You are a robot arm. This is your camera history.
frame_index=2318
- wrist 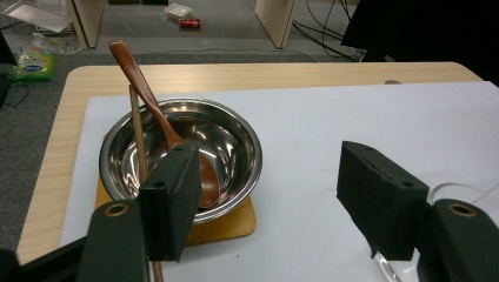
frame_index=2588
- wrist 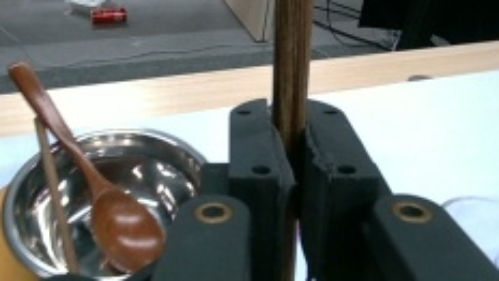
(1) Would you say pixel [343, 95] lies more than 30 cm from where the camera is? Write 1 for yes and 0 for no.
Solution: 1
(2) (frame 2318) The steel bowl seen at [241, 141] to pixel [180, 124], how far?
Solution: ~6.8 cm
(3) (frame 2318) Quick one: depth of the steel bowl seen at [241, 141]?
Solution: ~25.2 cm
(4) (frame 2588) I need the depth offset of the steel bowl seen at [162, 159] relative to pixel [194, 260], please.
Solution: ~28.8 cm
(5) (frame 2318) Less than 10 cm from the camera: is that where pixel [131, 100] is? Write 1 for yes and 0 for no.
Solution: 0
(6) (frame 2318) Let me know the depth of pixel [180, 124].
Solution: ~26.5 cm
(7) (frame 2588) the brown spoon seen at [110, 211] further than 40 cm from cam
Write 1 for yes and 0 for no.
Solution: 0
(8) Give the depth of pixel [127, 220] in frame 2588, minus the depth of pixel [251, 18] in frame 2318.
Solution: -174.2 cm
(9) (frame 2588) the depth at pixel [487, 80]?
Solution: ~57.5 cm
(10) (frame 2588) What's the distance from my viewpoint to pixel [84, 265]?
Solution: ~30.6 cm
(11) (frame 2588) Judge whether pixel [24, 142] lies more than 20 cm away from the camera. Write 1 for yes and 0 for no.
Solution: 1
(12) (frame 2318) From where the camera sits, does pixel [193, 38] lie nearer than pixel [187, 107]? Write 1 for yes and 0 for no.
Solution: 0
